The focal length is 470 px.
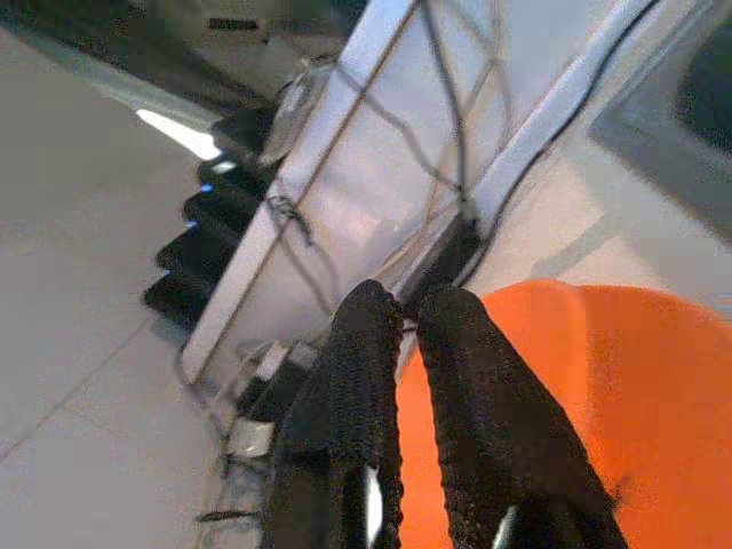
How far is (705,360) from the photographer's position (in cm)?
16.8

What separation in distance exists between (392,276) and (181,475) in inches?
15.94

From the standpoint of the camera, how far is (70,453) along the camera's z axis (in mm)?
592

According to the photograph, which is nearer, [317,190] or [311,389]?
[311,389]

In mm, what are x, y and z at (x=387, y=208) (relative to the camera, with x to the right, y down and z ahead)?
(23, -82, 564)

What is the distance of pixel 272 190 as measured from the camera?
558mm

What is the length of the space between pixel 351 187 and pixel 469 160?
0.465ft

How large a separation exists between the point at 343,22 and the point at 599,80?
0.922 feet

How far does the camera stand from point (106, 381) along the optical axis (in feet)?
2.24

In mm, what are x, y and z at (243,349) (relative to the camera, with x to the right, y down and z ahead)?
(-195, 114, 717)

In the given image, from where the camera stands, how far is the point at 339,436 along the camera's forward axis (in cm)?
6.2

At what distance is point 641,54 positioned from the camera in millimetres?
415

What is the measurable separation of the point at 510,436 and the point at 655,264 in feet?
0.76

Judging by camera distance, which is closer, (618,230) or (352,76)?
(618,230)

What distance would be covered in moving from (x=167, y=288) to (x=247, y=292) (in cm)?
18.4

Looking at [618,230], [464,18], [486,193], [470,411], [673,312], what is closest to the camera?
[470,411]

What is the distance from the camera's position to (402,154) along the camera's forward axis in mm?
529

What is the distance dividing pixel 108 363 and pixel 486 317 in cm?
76.2

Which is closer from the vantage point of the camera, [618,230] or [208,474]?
[618,230]

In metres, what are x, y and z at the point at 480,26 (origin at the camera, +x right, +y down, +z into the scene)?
(0.110, -0.245, 0.449)

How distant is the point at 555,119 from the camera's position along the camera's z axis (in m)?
0.48

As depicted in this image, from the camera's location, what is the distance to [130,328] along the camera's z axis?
0.77m

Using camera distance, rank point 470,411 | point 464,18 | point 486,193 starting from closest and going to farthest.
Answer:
point 470,411
point 464,18
point 486,193
